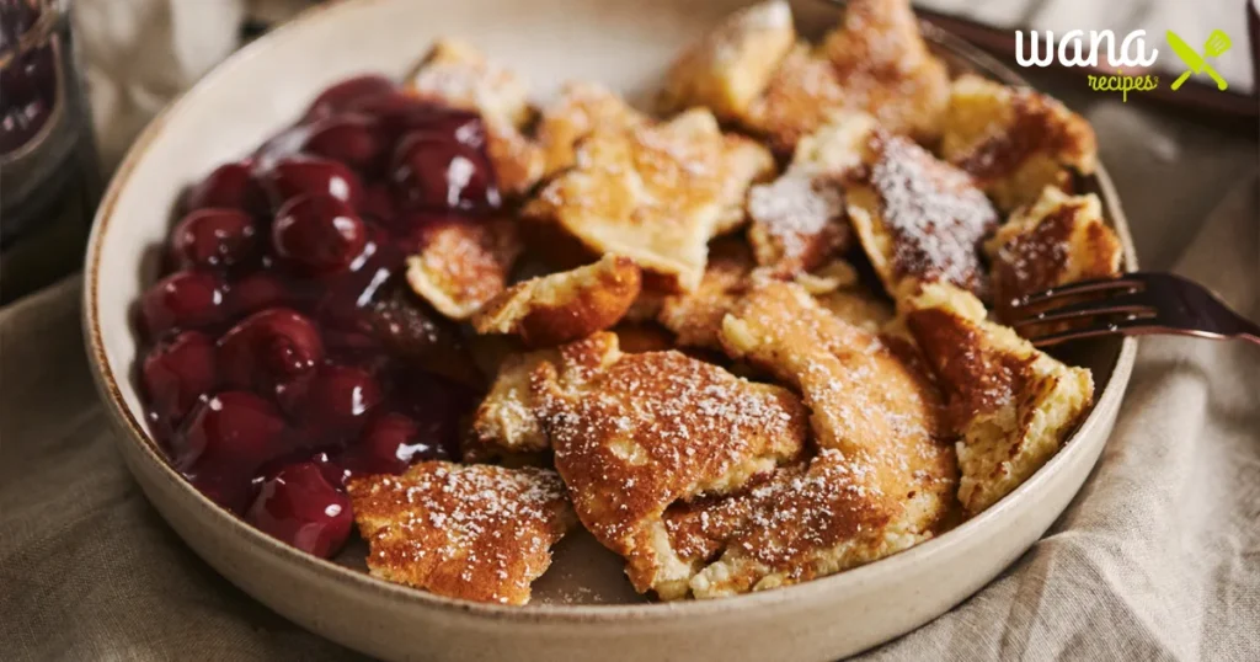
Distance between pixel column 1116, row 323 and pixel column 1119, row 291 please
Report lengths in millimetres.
9 millimetres
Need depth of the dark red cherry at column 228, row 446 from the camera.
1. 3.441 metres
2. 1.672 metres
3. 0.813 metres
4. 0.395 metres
4
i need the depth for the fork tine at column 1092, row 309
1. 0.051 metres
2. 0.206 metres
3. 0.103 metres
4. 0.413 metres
4
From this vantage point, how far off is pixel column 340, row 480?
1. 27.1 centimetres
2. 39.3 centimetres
2
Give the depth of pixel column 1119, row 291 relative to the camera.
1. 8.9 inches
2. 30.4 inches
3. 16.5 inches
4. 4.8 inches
3
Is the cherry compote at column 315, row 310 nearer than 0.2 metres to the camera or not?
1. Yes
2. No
2
